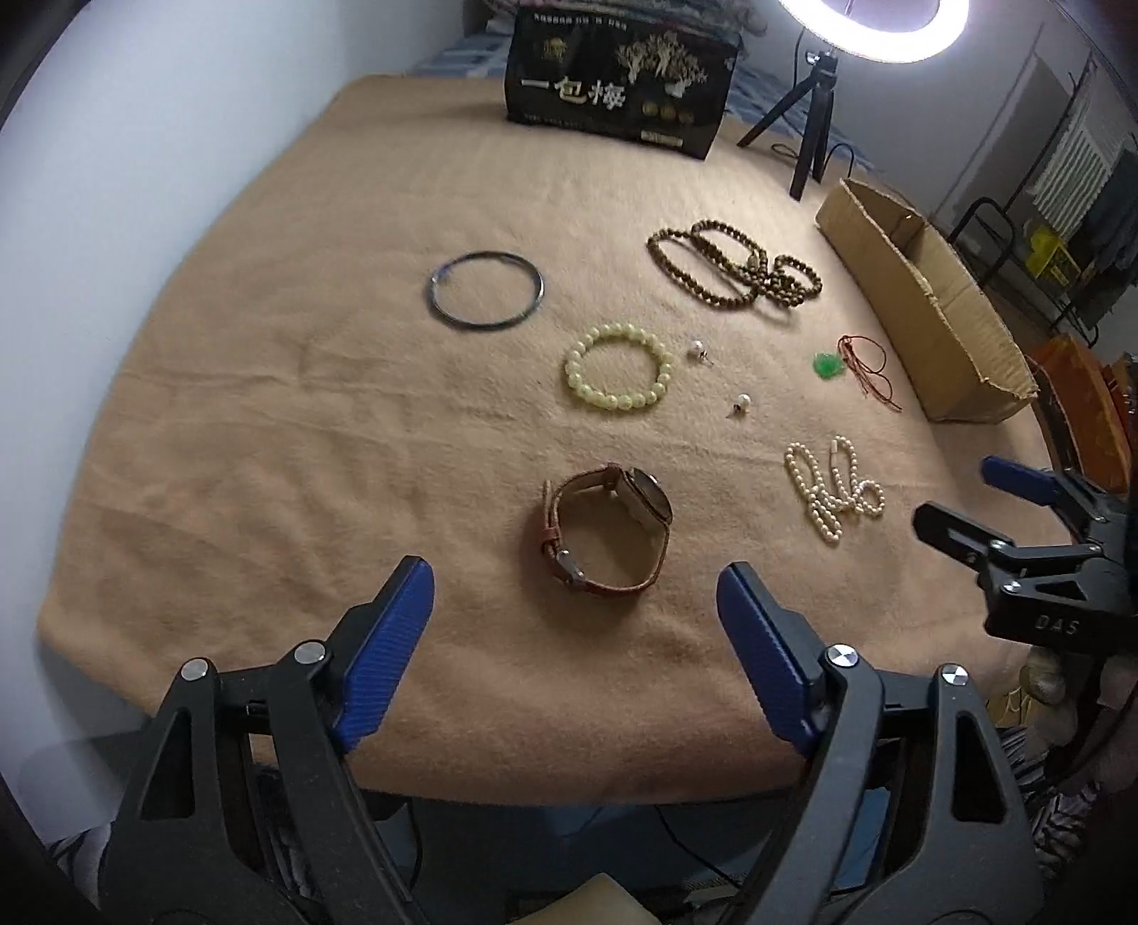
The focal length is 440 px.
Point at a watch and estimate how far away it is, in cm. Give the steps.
Location: (634, 486)
Edge pixels: (602, 596), (610, 463)
Apparent span = √((610 - 602)² + (596 - 463)²) = 133 px
Real span ≈ 5.8 cm
Distance from the camera = focal length × real span / apparent span = 440 × 5.8 / 133 = 19.2 cm
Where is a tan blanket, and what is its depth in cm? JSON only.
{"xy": [294, 428], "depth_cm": 19.7}
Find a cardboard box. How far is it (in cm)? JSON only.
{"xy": [942, 351], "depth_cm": 23.6}
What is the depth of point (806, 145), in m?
0.368
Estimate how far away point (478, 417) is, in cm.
21.5
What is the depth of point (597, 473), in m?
0.194
